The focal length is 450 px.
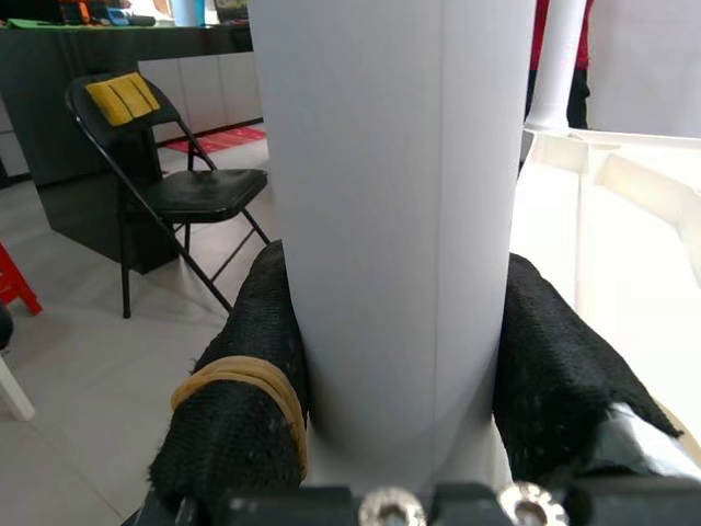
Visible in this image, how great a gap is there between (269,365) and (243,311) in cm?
1.2

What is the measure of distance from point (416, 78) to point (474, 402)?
5.0 cm

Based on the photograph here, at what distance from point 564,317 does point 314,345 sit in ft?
0.123

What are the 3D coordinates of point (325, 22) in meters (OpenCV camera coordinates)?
(-0.003, -0.028, 0.051)

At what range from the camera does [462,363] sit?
0.066 meters

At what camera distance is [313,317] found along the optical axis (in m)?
0.066

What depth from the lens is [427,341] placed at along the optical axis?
0.062 meters

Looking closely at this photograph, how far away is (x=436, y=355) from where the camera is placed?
63mm

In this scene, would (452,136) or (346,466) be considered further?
(346,466)

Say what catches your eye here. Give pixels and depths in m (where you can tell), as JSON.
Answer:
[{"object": "leg", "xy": [382, 218], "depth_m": 0.056}, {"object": "black folding chair", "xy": [164, 187]}]

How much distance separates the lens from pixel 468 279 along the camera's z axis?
0.060 meters

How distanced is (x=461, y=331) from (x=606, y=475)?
0.030 meters

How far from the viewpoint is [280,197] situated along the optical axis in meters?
0.063

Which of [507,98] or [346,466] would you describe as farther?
[346,466]

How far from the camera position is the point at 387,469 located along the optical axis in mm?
75

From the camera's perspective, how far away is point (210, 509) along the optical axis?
60mm

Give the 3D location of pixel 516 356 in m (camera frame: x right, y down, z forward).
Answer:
(0.024, 0.015, 0.066)
